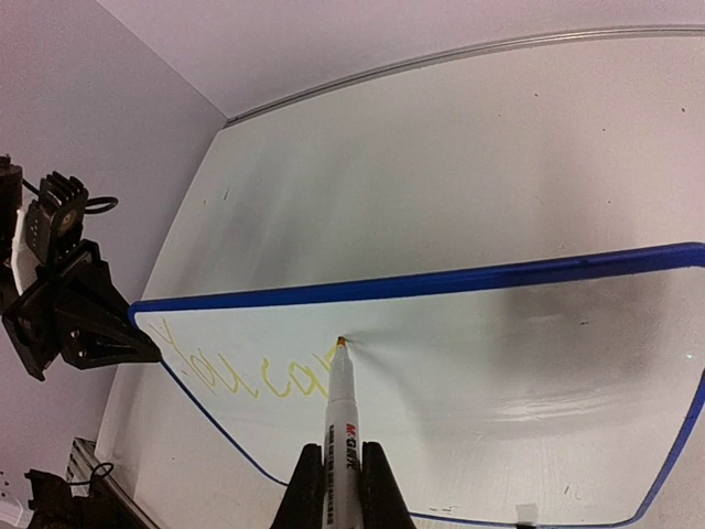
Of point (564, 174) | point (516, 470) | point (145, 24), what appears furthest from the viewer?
point (145, 24)

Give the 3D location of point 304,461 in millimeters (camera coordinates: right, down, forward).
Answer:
(-10, 46, 81)

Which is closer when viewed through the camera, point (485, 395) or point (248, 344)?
point (485, 395)

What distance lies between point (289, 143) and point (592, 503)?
590 millimetres

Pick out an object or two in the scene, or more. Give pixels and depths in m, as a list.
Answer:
- marker (339,430): 0.098 m

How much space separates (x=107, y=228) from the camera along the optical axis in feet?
1.966

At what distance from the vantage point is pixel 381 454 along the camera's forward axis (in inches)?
3.30

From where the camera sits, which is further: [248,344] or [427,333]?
[248,344]

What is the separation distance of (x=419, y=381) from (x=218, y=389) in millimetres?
139

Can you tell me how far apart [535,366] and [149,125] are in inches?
30.51

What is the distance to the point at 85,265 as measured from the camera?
233 mm

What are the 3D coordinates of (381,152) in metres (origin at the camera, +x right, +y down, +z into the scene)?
(0.045, -0.141, 0.454)

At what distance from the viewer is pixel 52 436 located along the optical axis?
49.2cm

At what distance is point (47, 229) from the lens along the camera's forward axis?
169 millimetres

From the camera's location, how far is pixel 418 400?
151 millimetres

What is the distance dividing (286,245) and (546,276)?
40.1cm

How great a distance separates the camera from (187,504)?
37.2 cm

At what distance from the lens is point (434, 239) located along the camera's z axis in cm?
35.8
